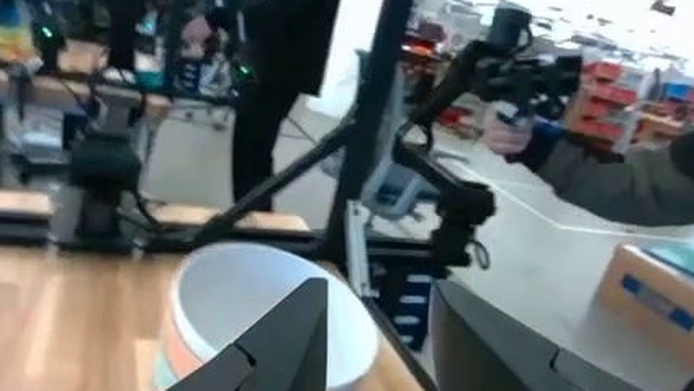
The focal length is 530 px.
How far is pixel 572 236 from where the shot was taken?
15.466ft

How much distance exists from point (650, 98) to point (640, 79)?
0.195 m

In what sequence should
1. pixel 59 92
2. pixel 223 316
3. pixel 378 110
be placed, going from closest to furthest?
pixel 223 316 < pixel 378 110 < pixel 59 92

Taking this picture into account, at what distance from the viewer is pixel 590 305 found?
11.128ft

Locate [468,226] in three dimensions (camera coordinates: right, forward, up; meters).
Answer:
(0.228, 0.995, -0.059)

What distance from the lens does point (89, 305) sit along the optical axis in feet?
2.017

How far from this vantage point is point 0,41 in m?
1.762

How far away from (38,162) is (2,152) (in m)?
0.158

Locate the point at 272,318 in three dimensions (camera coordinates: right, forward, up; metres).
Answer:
(-0.012, 0.084, -0.020)

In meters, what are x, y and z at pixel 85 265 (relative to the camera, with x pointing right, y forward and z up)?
(-0.347, 0.693, -0.094)

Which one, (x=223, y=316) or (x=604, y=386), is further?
(x=223, y=316)

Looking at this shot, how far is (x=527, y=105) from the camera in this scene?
0.812 meters

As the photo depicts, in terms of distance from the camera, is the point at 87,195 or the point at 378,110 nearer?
the point at 87,195

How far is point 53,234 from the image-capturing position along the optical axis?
707mm

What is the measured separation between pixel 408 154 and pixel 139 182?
1.950 ft

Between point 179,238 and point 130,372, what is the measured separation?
284 millimetres

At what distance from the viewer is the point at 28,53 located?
1.716 meters

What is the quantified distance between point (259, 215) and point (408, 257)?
0.278 meters

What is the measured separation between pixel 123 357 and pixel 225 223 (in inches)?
11.34

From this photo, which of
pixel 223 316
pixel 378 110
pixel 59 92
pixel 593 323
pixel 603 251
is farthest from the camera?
pixel 603 251

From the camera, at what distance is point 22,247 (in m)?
0.697

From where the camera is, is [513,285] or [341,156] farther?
[513,285]

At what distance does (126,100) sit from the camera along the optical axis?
71.7 centimetres
